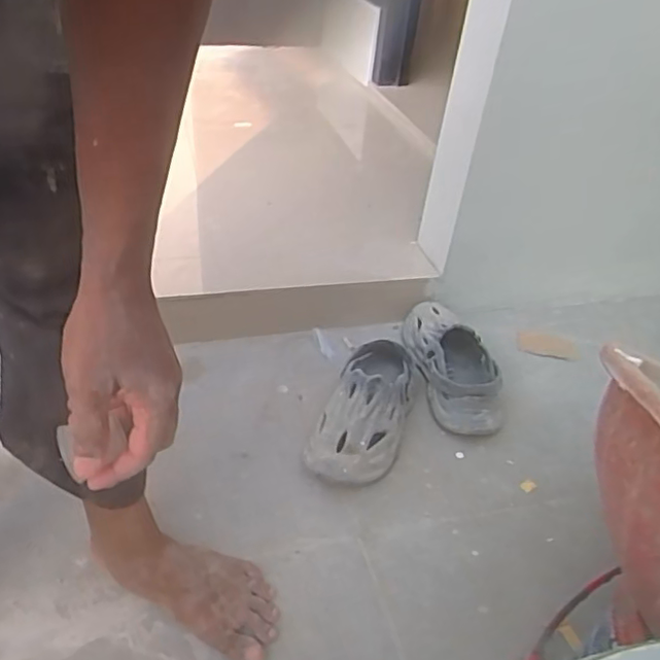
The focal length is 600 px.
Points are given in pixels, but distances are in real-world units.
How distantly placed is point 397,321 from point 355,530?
43.5 cm

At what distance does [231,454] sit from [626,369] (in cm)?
53.4

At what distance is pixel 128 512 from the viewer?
619mm

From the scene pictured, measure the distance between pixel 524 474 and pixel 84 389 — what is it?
2.134 feet

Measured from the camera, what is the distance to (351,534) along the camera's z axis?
0.72 metres

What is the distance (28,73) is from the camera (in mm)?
419

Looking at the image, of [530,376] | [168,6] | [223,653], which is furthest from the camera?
[530,376]

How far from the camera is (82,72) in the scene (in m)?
0.33

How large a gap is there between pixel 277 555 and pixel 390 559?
0.14 metres

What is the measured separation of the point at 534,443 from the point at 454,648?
1.277 ft

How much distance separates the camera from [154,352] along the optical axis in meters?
0.37

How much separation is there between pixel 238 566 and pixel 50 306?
0.36 meters

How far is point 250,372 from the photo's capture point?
949 mm

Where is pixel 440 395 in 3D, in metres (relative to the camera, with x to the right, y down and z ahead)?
(0.162, 0.098, 0.889)

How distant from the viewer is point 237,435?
840mm

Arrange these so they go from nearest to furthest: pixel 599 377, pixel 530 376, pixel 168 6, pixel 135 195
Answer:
1. pixel 168 6
2. pixel 135 195
3. pixel 599 377
4. pixel 530 376

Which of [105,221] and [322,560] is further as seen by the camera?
[322,560]

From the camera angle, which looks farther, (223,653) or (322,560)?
(322,560)

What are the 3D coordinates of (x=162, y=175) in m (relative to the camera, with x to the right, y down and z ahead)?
(-0.101, -0.092, 0.361)

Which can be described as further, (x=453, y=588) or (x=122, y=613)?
(x=453, y=588)

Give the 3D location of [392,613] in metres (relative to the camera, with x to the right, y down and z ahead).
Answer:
(0.070, 0.316, 0.658)

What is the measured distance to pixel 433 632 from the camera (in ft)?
2.12

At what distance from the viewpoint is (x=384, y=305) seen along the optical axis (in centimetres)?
114.8
